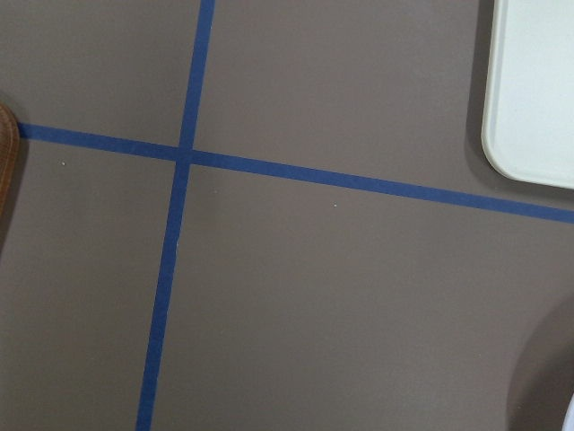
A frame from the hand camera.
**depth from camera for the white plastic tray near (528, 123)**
12.7in

